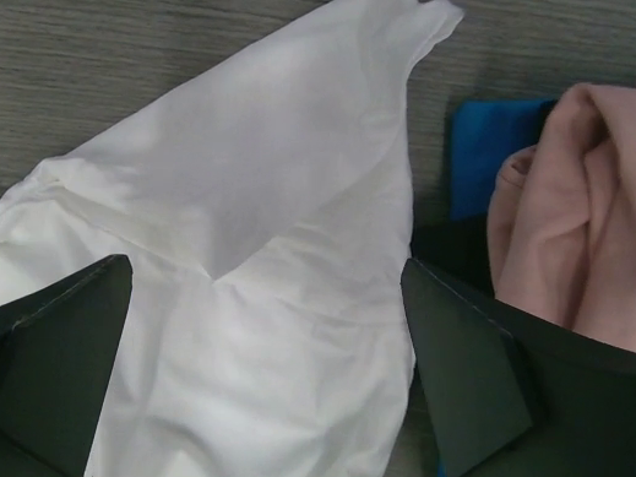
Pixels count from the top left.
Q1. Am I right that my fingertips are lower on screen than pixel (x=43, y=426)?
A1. no

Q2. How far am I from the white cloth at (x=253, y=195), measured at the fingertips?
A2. 46 mm

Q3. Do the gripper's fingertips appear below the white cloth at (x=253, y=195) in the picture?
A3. yes

